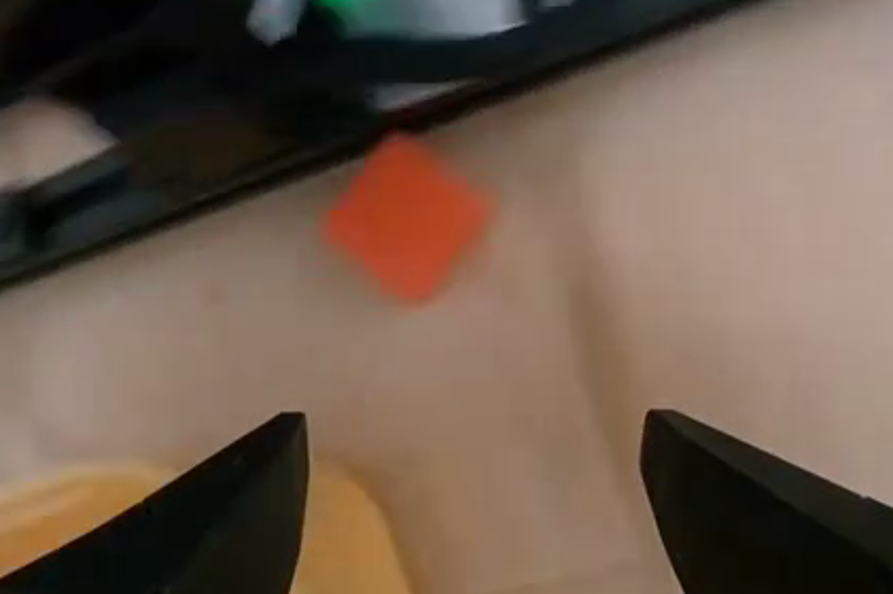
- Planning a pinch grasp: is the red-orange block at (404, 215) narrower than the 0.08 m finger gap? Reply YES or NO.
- YES
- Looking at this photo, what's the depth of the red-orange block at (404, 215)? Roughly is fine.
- approx. 17 cm
